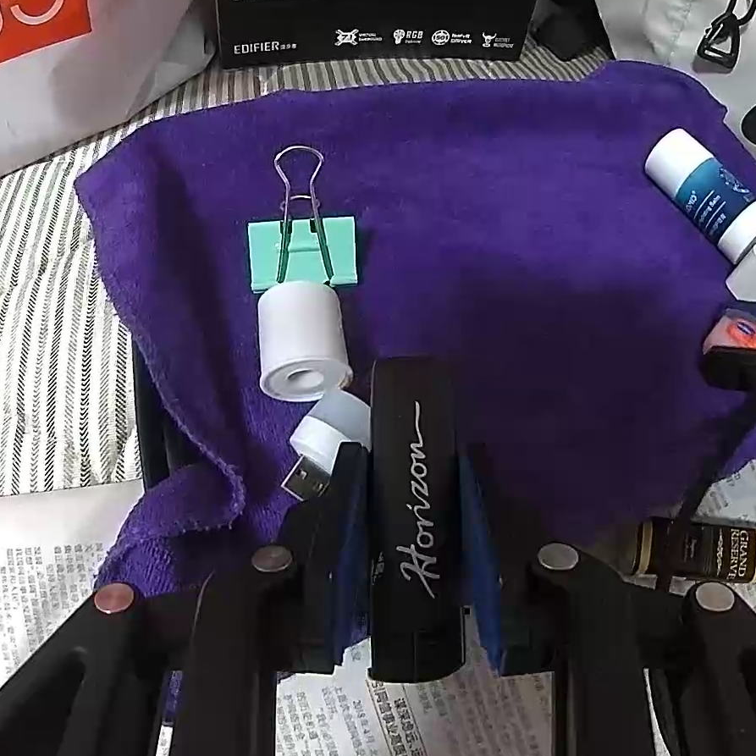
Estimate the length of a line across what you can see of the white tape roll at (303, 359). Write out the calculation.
Actual size ≈ 2.7 cm
Edge pixels: (260, 342), (343, 340)
Apparent size = √((343 − 260)² + (342 − 340)²) = 83 px
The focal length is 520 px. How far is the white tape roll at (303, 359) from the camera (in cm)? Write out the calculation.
Depth = focal length × actual size ÷ apparent size = 520 × 2.7 ÷ 83 = 16.9 cm
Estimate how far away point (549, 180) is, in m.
0.257
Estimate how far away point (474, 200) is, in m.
0.240
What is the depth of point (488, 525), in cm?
8.8
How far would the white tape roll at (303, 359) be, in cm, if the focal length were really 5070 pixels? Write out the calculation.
Depth = focal length × actual size ÷ apparent size = 5070 × 2.7 ÷ 83 = 164.9 cm
